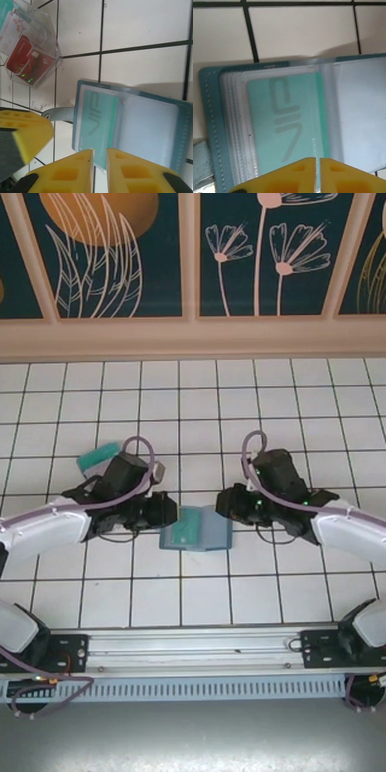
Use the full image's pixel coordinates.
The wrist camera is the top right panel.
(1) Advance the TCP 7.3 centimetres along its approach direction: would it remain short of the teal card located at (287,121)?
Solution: no
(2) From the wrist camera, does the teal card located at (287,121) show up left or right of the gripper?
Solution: left
